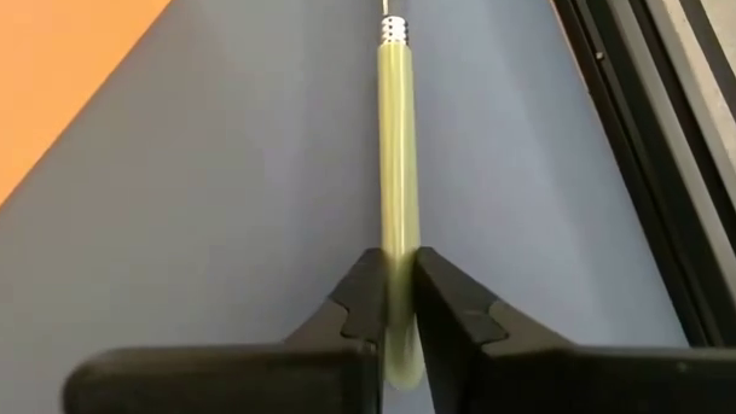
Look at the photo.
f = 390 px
[request] Tell me how far into the scene the pale green-handled utensil at pixel 398,151 sits, measured from the camera. Answer in cm. Format: JSON
[reply] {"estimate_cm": 10.1}
[request] Using depth, how far is the spot at 73,81 from the pale green-handled utensil at pixel 398,151? Answer in cm. Format: JSON
[reply] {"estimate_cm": 9.2}
[request] What distance is the spot at 342,292 from the camera at? Answer in cm. Format: JSON
[reply] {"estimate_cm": 7.7}
[request] How far back from the lens is the spot at 619,56? Answer in cm. Format: JSON
[reply] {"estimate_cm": 12.8}
[request] Pick the nearer of the spot at 624,101 and the spot at 73,81. Format: JSON
[reply] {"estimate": "spot at 73,81"}
[request] How long would a straight line from the spot at 672,251 to the spot at 424,318 be? Answer in cm. Format: JSON
[reply] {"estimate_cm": 8.7}
